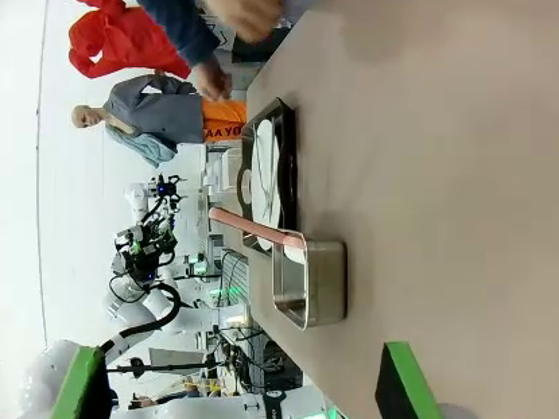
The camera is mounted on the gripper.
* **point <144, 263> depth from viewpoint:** 47.6 in.
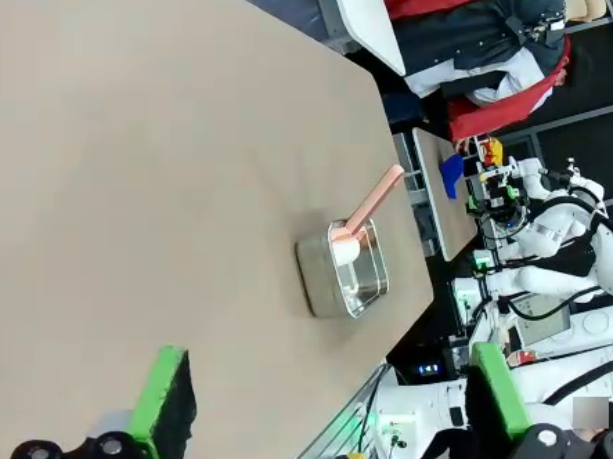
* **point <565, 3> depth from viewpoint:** 66.1 in.
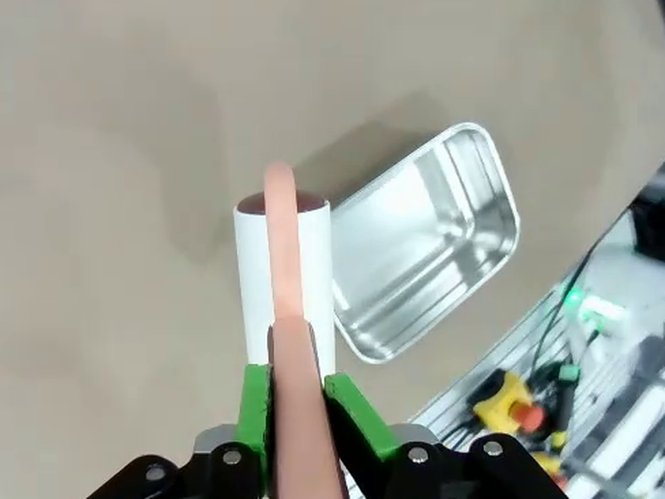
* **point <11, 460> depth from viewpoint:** 12.1 in.
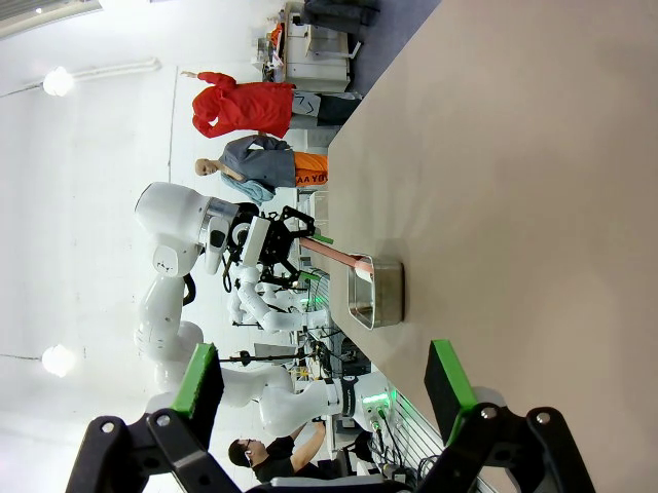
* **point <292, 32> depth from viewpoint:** 155.8 in.
